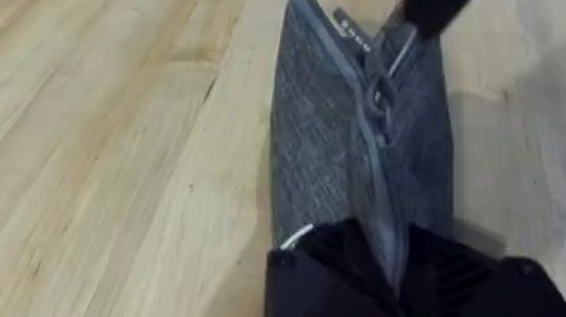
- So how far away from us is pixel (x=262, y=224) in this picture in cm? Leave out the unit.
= 28.3
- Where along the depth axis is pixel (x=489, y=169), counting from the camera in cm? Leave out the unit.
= 30.6
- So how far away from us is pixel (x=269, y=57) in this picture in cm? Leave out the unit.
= 39.3
